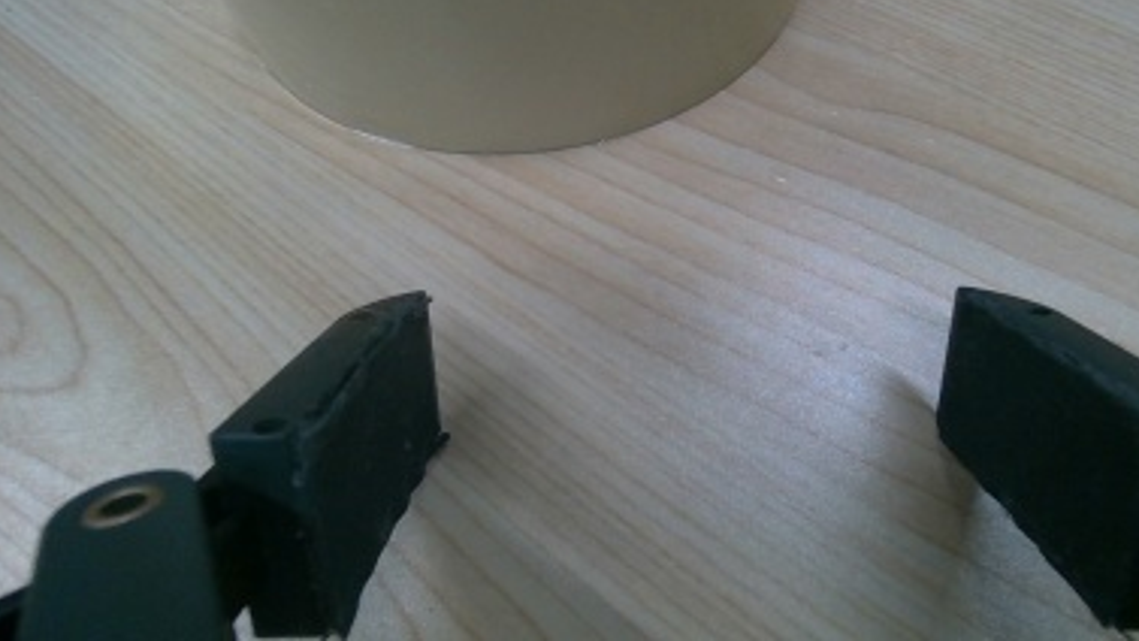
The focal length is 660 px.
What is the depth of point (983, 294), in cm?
8.5
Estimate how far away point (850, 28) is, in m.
0.145
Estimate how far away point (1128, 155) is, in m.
0.127
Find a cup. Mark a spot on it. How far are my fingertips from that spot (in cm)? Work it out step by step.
Where the fingertips would meet: at (682, 316), depth ≈ 11.2 cm
Cup: at (469, 31), depth ≈ 10.4 cm
Ahead = object depth - fingertip depth = 10.4 - 11.2 = -0.8 cm
Right of the fingertips ≈ -3.4 cm
Down from the fingertips ≈ -4.5 cm
Total distance = √(ahead² + right² + down²) = √((-0.8)² + (-3.4)² + (-4.5)²) = 5.7 cm
